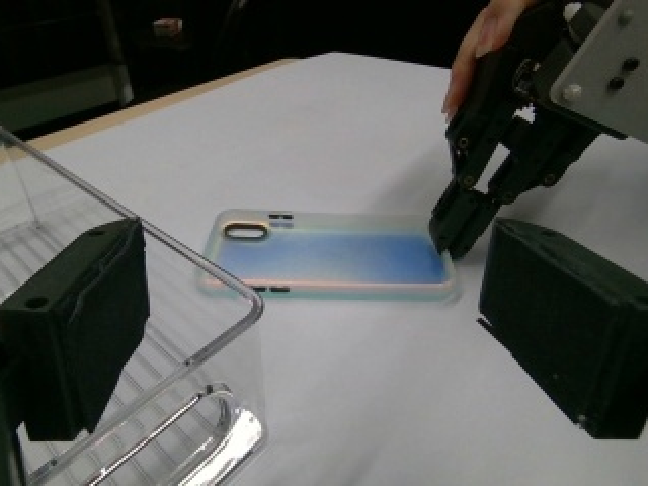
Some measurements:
Operator: I want to know how far the case at (333, 260) is from the camera. [cm]
Robot: In this image, the depth of the case at (333, 260) is roughly 27.8 cm.
Operator: I want to know how far the surface at (612, 163) is from the camera. [cm]
Robot: In this image, the depth of the surface at (612, 163) is roughly 39.6 cm.
Operator: I want to know how far the surface at (426, 130) is from the camera. [cm]
Robot: In this image, the depth of the surface at (426, 130) is roughly 45.2 cm.
Operator: I want to know how far the surface at (21, 27) is from the camera. [cm]
Robot: In this image, the depth of the surface at (21, 27) is roughly 152.3 cm.
